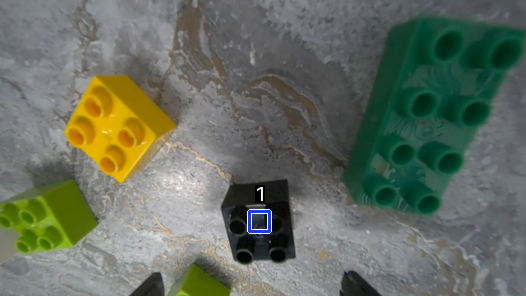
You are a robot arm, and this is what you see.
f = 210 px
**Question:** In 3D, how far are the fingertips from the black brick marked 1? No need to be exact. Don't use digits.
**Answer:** one inch

